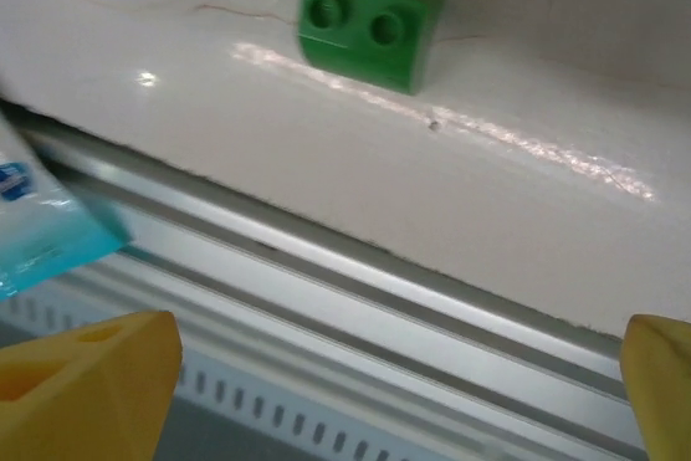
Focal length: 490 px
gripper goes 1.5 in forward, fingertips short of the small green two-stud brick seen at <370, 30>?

Yes.

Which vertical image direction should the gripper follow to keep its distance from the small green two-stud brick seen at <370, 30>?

Down.

